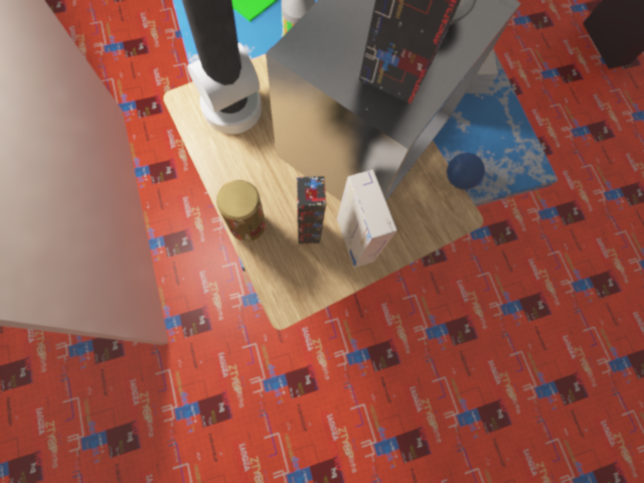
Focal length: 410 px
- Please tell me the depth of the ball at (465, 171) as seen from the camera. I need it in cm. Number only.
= 72.1
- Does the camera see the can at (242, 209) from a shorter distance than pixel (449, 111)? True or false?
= true
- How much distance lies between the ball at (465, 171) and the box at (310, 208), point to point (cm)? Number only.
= 32.0
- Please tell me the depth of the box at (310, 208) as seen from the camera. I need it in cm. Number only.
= 56.4
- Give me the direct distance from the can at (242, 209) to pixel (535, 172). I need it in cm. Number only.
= 57.1
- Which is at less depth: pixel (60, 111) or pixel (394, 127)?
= pixel (394, 127)
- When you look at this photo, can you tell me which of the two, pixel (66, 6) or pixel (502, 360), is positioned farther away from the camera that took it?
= pixel (66, 6)
